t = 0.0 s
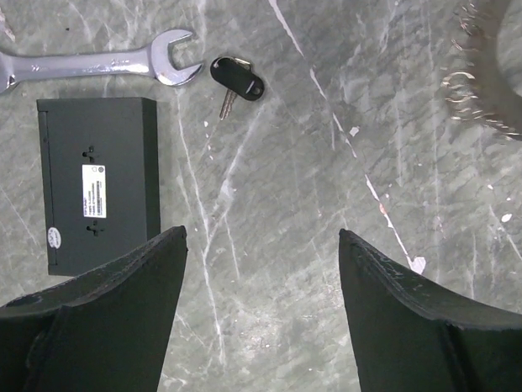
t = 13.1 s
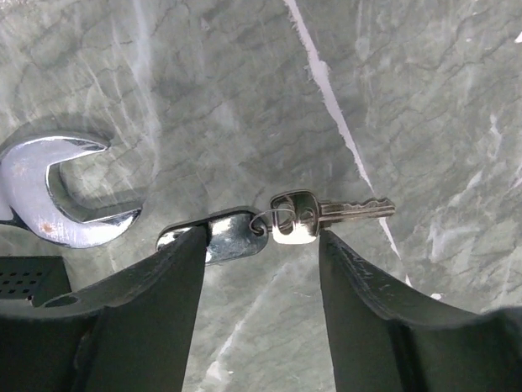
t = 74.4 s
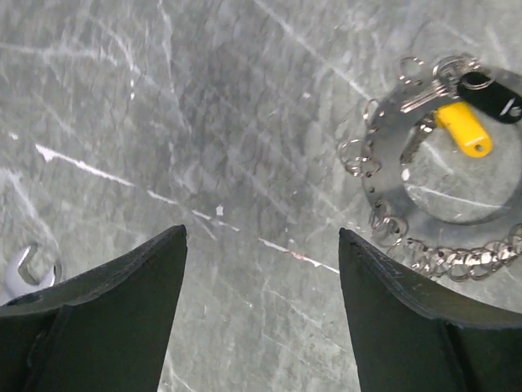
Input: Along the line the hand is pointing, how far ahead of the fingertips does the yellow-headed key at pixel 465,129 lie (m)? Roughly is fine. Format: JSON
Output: {"result_m": 0.11}
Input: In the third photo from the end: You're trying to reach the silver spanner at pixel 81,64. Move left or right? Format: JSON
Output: {"result": "left"}
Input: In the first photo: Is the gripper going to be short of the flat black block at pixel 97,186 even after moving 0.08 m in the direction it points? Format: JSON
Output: {"result": true}
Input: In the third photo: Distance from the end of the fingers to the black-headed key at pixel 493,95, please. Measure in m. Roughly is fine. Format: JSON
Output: {"result_m": 0.20}
